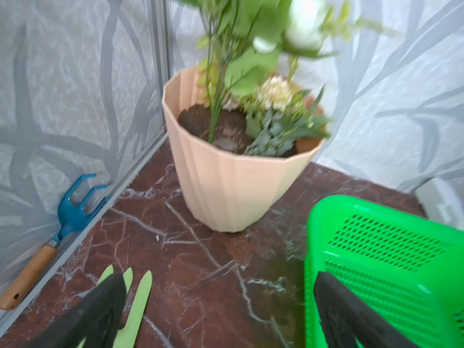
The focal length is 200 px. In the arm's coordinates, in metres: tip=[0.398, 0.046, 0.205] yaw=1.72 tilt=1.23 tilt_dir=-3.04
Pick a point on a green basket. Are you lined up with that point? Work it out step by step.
Green basket: at (422, 271)
Spot straight below the gripper: (196, 334)
Error right in the picture ≈ 0.327 m
Error up in the picture ≈ 0.071 m
Picture right, in the arm's axes = (cos(yaw), sin(yaw)) = (cos(1.72), sin(1.72)) = (-0.149, 0.989)
Picture up, in the arm's axes = (-sin(yaw), cos(yaw)) = (-0.989, -0.149)
Move = error right * picture right + error up * picture up = 0.327 * (-0.149, 0.989) + 0.071 * (-0.989, -0.149) = (-0.119, 0.313) m
New position = tip + move = (0.398, 0.046) + (-0.119, 0.313) = (0.279, 0.359) m
Distance to move = sqrt((-0.119)^2 + 0.313^2) = 0.335 m
Lined up (within 0.02 m)? 0.335 >= 0.02, so no
